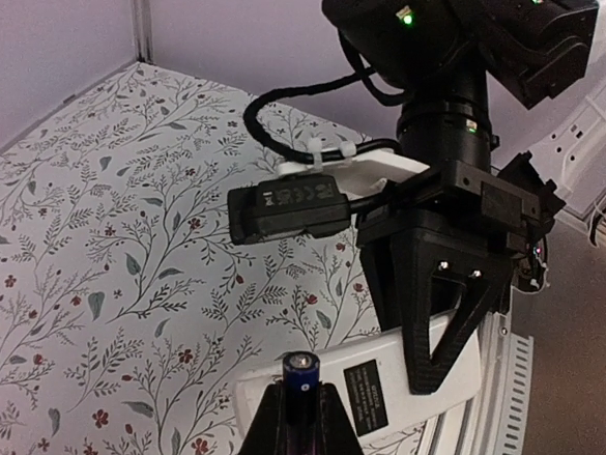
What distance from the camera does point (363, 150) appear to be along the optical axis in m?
0.152

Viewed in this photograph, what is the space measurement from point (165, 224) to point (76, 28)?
462mm

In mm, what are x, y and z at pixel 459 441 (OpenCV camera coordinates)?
(158, 216, 289)

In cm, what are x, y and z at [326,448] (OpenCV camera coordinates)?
(0.5, 4.6, 6.4)

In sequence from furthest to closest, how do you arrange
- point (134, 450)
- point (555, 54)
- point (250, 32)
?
point (250, 32) > point (134, 450) > point (555, 54)

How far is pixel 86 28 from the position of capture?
51.9cm

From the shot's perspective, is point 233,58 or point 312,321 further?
point 233,58

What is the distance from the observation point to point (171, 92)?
58.3 cm

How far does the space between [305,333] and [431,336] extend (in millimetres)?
200

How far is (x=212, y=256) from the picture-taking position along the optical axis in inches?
15.17

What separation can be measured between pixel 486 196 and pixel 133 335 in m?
0.325

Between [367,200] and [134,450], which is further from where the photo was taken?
[134,450]

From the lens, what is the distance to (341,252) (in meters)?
0.418

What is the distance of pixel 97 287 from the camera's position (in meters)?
0.335

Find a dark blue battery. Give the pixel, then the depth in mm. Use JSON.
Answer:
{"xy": [301, 374], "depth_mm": 87}

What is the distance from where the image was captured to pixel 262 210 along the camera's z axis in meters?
0.144

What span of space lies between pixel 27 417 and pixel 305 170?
345 mm

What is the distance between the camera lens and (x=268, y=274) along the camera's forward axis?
0.384m
